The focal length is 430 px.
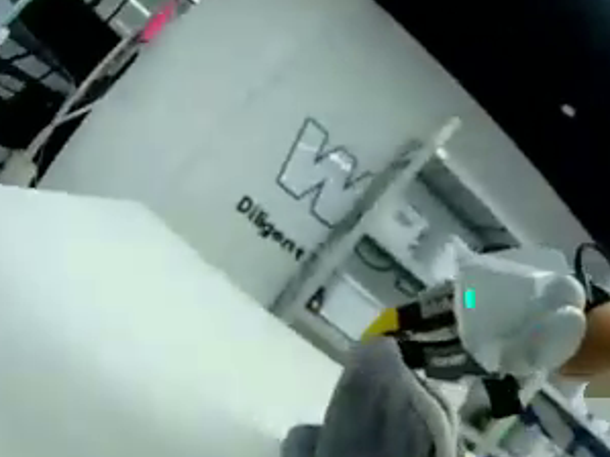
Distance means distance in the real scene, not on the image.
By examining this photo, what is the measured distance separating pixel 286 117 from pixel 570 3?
1.822 metres

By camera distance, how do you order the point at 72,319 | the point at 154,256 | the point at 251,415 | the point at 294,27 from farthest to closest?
the point at 294,27
the point at 154,256
the point at 251,415
the point at 72,319

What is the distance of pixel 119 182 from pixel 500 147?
264.9 centimetres

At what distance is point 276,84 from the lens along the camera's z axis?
2681 millimetres

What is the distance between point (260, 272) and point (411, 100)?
1.529 metres

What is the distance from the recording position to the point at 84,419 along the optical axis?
0.711 feet

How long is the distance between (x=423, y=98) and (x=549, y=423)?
2.954 m

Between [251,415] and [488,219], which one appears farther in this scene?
[488,219]

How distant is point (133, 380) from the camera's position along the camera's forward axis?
30.6cm

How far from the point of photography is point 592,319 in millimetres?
231

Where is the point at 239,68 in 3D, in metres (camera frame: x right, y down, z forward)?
(-0.446, -0.970, 2.534)

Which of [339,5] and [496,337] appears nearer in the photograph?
[496,337]

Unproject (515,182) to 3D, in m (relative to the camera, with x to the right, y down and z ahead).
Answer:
(1.561, -0.376, 2.989)

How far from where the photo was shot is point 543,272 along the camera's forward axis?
0.204m

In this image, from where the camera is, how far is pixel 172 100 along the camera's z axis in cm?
246.5

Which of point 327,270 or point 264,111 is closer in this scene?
point 327,270

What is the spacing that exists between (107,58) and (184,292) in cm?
215.6

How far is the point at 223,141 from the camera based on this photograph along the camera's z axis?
265.4 centimetres

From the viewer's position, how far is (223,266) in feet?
8.887

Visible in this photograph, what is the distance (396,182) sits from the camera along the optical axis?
219.7cm

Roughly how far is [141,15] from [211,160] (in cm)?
144.1

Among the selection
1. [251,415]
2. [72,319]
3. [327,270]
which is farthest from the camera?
[327,270]

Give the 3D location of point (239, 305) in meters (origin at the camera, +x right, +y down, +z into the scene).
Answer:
(-0.141, 0.154, 0.896)
